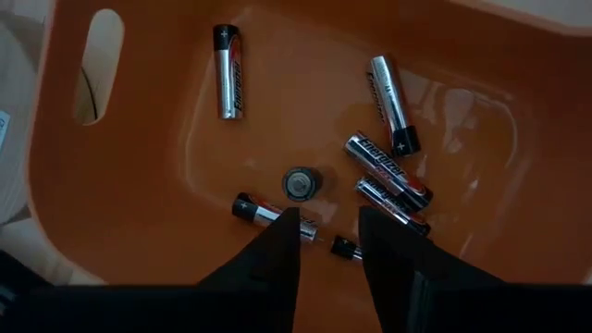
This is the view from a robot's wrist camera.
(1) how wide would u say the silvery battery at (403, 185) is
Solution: About 0.01 meters
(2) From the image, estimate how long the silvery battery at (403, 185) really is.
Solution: About 0.05 meters
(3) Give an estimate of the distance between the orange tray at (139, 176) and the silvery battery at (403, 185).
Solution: About 0.13 meters
